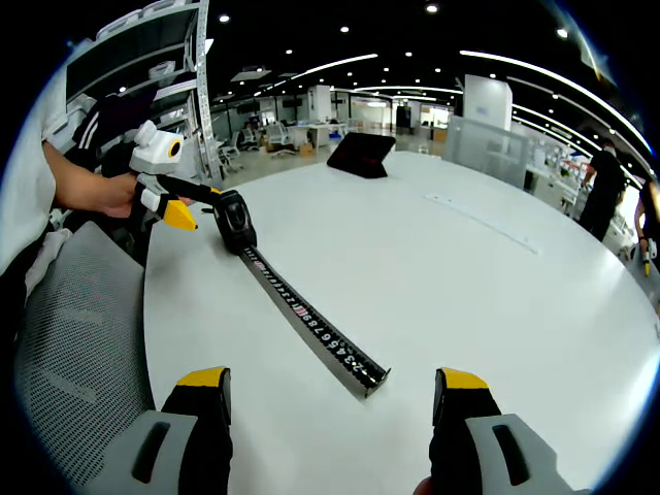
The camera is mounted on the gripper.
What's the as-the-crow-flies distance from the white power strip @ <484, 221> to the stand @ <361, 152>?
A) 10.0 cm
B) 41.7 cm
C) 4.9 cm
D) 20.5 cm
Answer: B) 41.7 cm
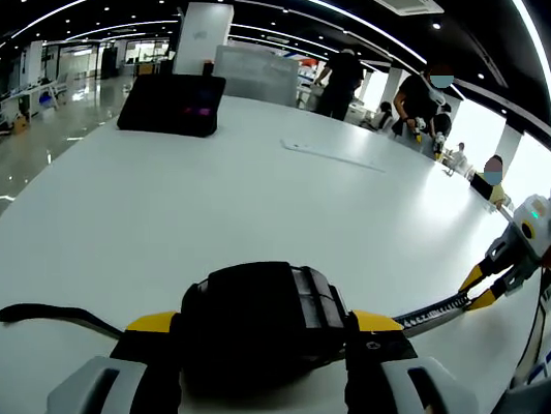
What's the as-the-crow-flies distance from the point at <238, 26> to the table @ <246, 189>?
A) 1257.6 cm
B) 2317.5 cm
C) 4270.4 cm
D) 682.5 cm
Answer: D) 682.5 cm
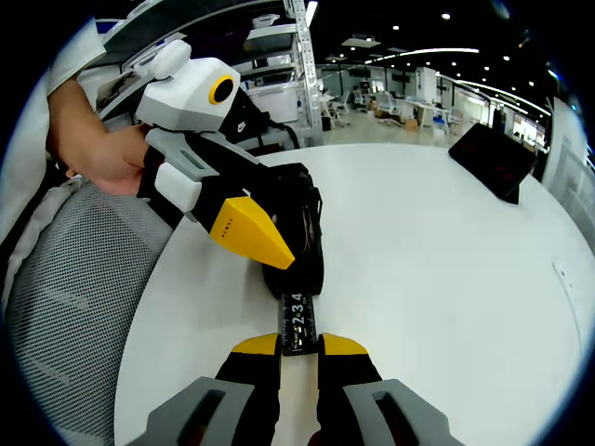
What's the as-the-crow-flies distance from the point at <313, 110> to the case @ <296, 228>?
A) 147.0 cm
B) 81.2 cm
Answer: B) 81.2 cm
